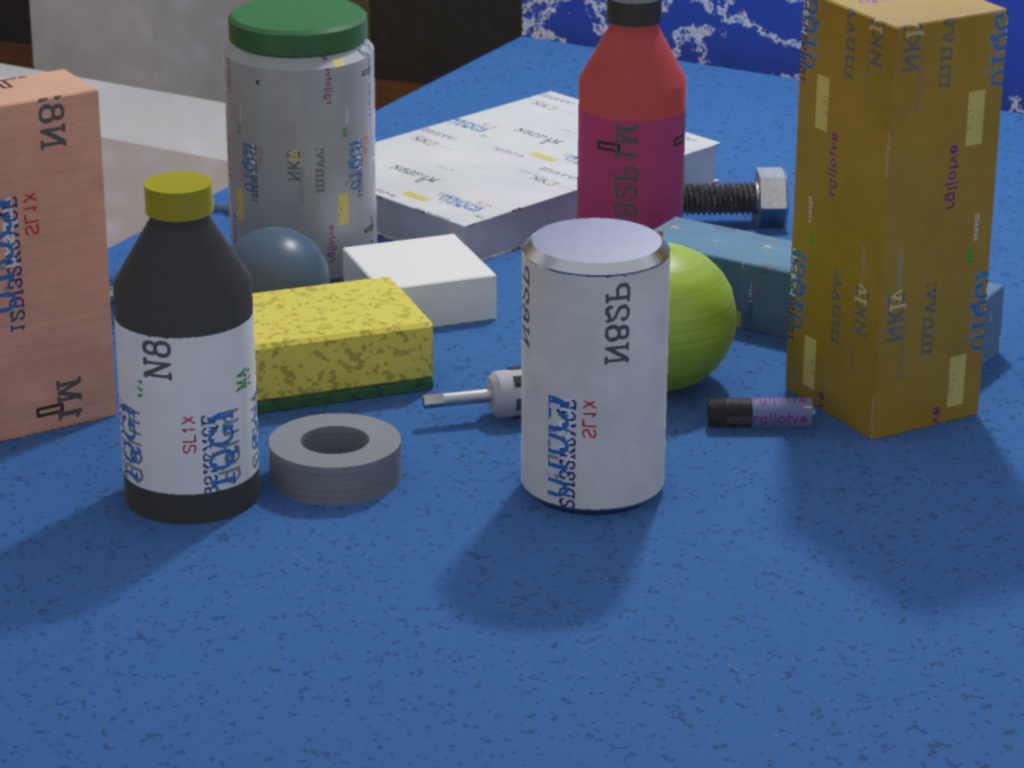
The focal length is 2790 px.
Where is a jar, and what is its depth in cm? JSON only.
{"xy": [302, 123], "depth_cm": 148.3}
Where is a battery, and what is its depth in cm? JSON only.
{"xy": [760, 412], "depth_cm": 134.7}
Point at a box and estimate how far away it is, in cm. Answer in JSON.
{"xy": [894, 208], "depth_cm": 129.7}
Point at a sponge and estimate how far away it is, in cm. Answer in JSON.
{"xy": [339, 344], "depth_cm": 136.8}
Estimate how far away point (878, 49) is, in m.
1.276
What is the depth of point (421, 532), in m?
1.248
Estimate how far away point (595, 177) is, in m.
1.528
